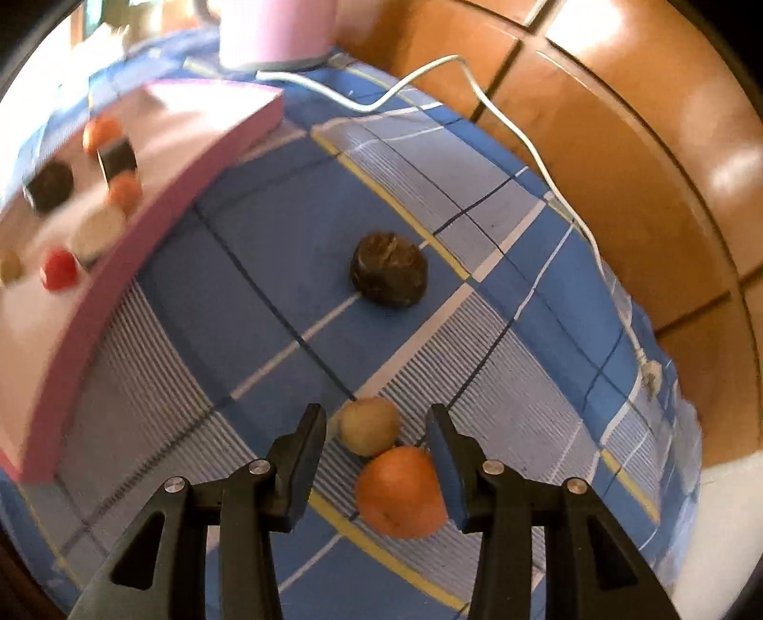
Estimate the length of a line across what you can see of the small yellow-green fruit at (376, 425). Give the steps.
Actual size ≈ 2.6 cm
Edge pixels: (339, 432), (400, 422)
Size in the image = √((400 − 339)² + (432 − 422)²) = 62 px
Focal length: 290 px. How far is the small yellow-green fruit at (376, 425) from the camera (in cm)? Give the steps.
Distance from the camera = focal length × actual size ÷ size in the image = 290 × 2.6 ÷ 62 = 12.2 cm
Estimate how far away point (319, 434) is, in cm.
10.1
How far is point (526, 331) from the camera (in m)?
0.183
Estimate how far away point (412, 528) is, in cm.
9.4
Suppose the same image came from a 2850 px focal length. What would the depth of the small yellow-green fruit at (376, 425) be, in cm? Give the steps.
Distance from the camera = focal length × actual size ÷ size in the image = 2850 × 2.6 ÷ 62 = 119.5 cm
